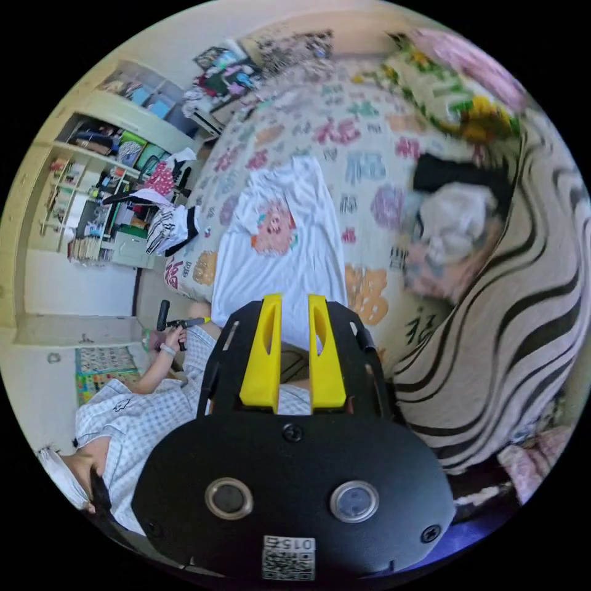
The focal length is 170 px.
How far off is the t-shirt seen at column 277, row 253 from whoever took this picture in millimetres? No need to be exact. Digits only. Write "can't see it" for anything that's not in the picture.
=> 571
